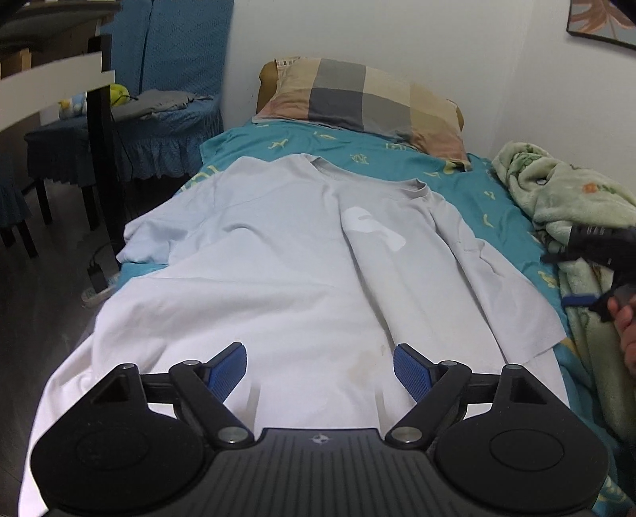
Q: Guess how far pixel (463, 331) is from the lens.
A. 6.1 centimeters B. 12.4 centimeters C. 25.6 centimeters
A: C. 25.6 centimeters
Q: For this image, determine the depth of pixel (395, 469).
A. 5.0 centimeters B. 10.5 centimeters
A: A. 5.0 centimeters
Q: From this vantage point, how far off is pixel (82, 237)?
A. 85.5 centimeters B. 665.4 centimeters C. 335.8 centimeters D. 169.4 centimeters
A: A. 85.5 centimeters
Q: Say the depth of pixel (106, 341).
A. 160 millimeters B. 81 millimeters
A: A. 160 millimeters
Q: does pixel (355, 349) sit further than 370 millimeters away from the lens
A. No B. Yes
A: A. No
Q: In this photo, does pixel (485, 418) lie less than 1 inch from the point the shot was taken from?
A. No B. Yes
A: A. No
